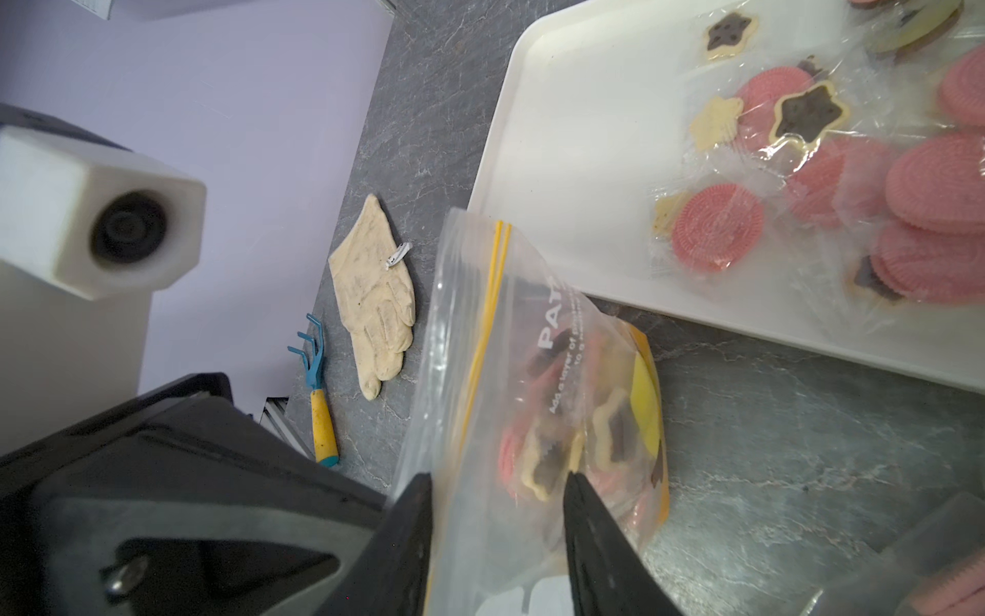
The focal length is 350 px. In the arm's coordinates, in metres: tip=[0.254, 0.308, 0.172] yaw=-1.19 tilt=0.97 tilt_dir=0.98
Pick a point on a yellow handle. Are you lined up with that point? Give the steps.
Yellow handle: pixel (326, 450)
Where the gripper would land if it went straight down: (496, 496)
Error right in the image ≈ -0.389 m
Error up in the image ≈ -0.024 m (as if seen from straight overhead; perspective puts the point's pixel above the landing spot)
Image right, in the arm's axes = (cos(yaw), sin(yaw)) = (cos(-1.19), sin(-1.19)) = (0.372, -0.928)
Image up, in the arm's axes = (-sin(yaw), cos(yaw)) = (0.928, 0.372)
Move = error right · image right + error up · image up = -0.389 · (0.372, -0.928) + (-0.024) · (0.928, 0.372) = (-0.167, 0.352) m
New position = tip + move = (0.254, 0.308) + (-0.167, 0.352) = (0.087, 0.660) m
Distance to move = √((-0.167)² + 0.352²) = 0.390 m
Lined up (within 0.02 m)? 0.390 ≥ 0.02, so no
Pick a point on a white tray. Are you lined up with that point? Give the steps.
White tray: pixel (586, 133)
Where the gripper would land if it went straight down: (496, 496)
Error right in the image ≈ -0.029 m (as if seen from straight overhead; perspective puts the point's pixel right of the landing spot)
Error up in the image ≈ 0.230 m
Image right, in the arm's axes = (cos(yaw), sin(yaw)) = (cos(-1.19), sin(-1.19)) = (0.372, -0.928)
Image up, in the arm's axes = (-sin(yaw), cos(yaw)) = (0.928, 0.372)
Move = error right · image right + error up · image up = -0.029 · (0.372, -0.928) + 0.230 · (0.928, 0.372) = (0.203, 0.112) m
New position = tip + move = (0.254, 0.308) + (0.203, 0.112) = (0.457, 0.420) m
Distance to move = √(0.203² + 0.112²) = 0.232 m
Lined up (within 0.02 m)? 0.232 ≥ 0.02, so no
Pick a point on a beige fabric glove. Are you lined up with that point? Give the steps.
Beige fabric glove: pixel (374, 291)
Where the gripper would land if it went straight down: (496, 496)
Error right in the image ≈ -0.317 m
Error up in the image ≈ 0.155 m
Image right, in the arm's axes = (cos(yaw), sin(yaw)) = (cos(-1.19), sin(-1.19)) = (0.372, -0.928)
Image up, in the arm's axes = (-sin(yaw), cos(yaw)) = (0.928, 0.372)
Move = error right · image right + error up · image up = -0.317 · (0.372, -0.928) + 0.155 · (0.928, 0.372) = (0.026, 0.352) m
New position = tip + move = (0.254, 0.308) + (0.026, 0.352) = (0.280, 0.660) m
Distance to move = √(0.026² + 0.352²) = 0.353 m
Lined up (within 0.02 m)? 0.353 ≥ 0.02, so no
